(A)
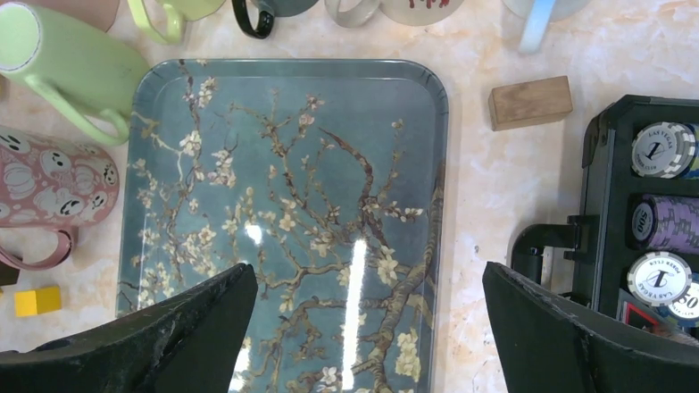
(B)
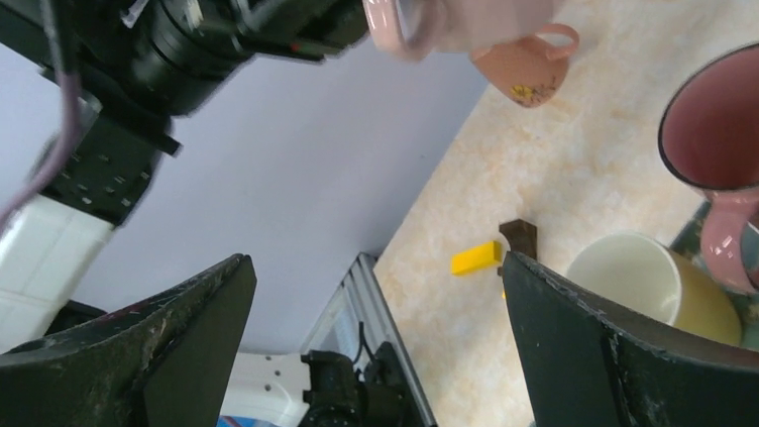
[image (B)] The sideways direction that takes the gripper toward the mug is right.
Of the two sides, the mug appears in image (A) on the left.
